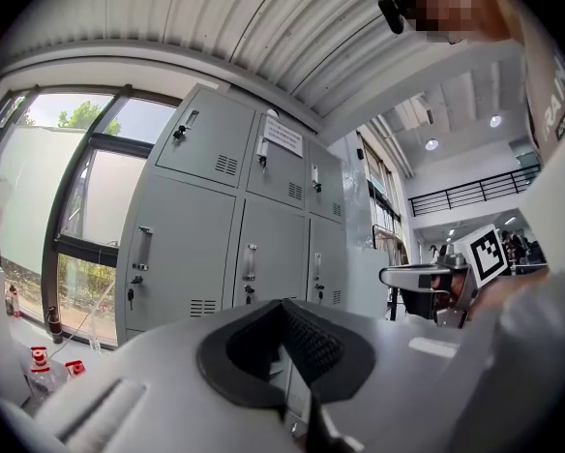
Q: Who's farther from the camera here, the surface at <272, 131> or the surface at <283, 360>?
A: surface at <272, 131>
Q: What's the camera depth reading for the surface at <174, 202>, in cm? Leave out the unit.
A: 34.5
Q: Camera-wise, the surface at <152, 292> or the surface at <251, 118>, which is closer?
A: surface at <152, 292>
